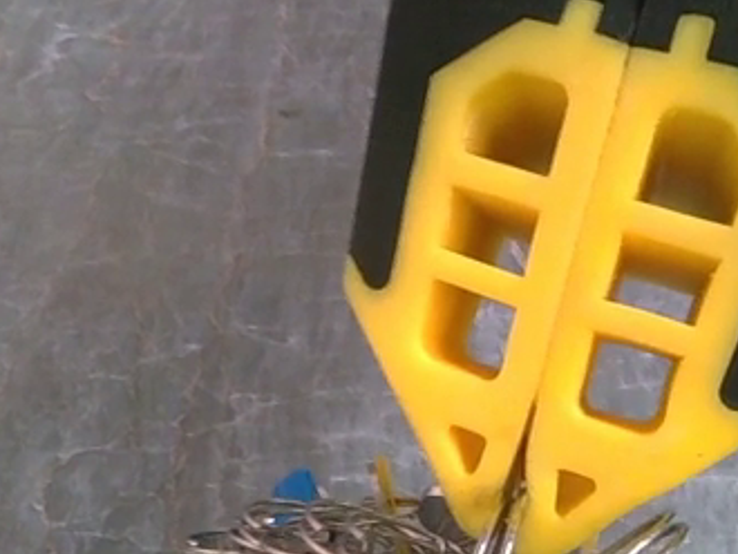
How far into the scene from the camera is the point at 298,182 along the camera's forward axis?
0.32 meters

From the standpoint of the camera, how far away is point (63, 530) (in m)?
0.25

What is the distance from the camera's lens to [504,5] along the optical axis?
0.305 feet

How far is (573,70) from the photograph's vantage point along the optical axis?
0.09 meters

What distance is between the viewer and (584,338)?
0.317 feet

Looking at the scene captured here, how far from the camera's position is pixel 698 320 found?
92 millimetres

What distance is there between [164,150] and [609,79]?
0.846 ft

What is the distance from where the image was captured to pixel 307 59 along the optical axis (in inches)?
13.83

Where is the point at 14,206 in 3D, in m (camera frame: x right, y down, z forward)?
(-0.124, -0.025, 0.314)

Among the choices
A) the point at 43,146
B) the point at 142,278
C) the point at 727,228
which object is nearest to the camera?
the point at 727,228

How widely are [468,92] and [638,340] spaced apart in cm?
3.3

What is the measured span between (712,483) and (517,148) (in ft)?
0.60

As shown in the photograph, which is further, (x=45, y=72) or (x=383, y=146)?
(x=45, y=72)

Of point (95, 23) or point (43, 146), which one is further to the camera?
point (95, 23)

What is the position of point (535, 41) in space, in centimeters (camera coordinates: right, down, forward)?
(1.8, -2.5, 9.2)

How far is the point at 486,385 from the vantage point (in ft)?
0.34

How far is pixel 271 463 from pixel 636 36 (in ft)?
0.65

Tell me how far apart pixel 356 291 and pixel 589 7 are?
0.136 feet

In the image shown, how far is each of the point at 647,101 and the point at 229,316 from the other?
214 millimetres

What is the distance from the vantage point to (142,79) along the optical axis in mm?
347

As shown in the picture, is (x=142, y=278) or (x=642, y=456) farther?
(x=142, y=278)

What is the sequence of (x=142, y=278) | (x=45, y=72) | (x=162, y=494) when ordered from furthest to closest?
1. (x=45, y=72)
2. (x=142, y=278)
3. (x=162, y=494)

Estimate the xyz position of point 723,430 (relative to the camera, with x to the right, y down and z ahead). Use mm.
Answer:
(39, 17, 94)
